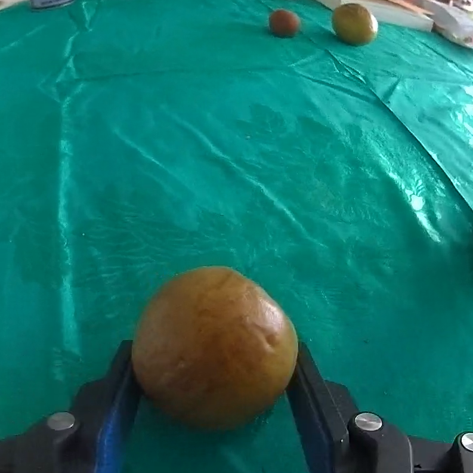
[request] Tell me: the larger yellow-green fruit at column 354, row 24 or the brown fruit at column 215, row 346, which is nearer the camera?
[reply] brown fruit
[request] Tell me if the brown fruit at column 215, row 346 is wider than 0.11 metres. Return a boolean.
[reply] false
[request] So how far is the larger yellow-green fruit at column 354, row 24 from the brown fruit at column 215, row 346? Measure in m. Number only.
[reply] 0.373
